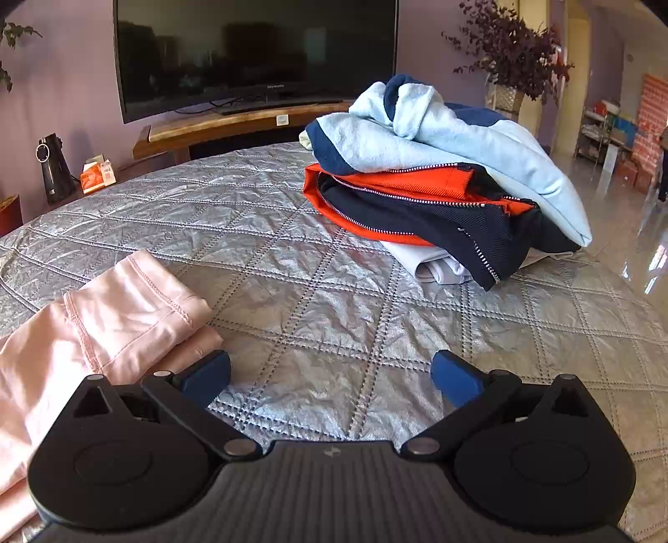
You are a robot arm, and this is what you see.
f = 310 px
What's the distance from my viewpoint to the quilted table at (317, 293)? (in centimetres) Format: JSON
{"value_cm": 17.2}
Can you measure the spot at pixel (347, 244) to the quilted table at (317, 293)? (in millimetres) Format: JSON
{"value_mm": 54}
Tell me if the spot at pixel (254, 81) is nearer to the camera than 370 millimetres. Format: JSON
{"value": false}
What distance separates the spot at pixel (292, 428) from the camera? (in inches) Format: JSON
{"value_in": 4.3}
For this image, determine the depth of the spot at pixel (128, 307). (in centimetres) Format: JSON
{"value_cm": 15.3}
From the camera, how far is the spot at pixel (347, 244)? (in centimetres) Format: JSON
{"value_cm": 21.1}
